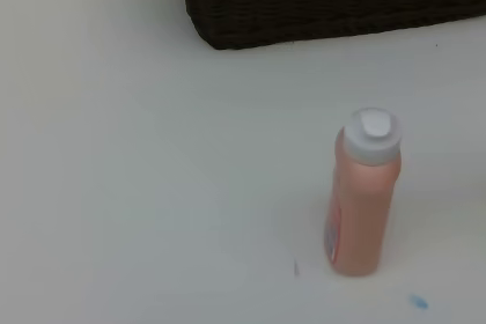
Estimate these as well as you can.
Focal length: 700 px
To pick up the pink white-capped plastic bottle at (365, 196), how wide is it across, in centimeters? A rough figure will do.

Maybe 3 centimeters.

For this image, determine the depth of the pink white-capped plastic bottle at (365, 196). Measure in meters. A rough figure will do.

Maybe 0.36 meters.

